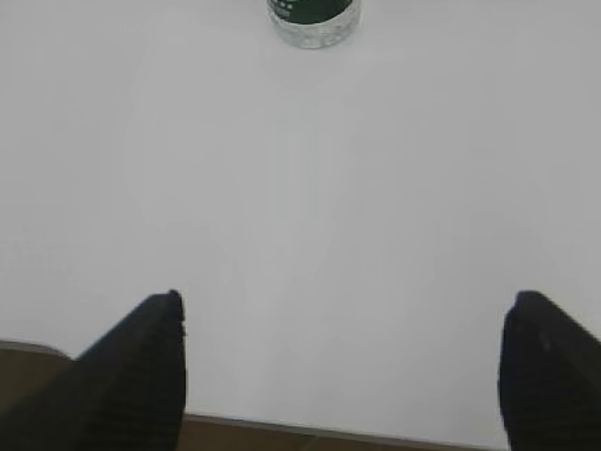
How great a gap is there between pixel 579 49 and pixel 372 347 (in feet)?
0.77

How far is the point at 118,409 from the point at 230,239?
0.28 meters

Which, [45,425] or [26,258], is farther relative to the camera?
[26,258]

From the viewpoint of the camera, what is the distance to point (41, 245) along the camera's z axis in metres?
0.39

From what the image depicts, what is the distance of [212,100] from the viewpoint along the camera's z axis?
420 millimetres

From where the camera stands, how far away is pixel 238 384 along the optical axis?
337 mm

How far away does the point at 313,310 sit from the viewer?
35.0cm

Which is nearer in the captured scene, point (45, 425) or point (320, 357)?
point (45, 425)

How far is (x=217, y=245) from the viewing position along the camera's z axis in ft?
1.23

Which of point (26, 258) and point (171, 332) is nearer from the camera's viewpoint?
point (171, 332)

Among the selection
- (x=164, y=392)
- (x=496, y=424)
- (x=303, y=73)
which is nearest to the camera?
(x=164, y=392)

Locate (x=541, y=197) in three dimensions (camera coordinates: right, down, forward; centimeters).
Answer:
(13.4, -1.5, 36.6)

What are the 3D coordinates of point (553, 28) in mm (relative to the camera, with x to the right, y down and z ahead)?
(165, -128, 420)

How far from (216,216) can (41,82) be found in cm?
15.8

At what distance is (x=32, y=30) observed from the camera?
0.46 meters

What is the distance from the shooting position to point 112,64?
1.450 feet

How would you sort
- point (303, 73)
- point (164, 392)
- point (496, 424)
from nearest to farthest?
point (164, 392) → point (496, 424) → point (303, 73)

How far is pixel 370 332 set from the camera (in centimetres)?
34.2

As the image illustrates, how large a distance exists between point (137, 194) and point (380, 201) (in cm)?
14.0

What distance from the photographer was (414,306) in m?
0.35

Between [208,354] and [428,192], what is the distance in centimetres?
14.7

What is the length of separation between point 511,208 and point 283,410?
6.38 inches

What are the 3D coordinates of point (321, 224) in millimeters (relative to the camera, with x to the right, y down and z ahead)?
(12, 0, 373)
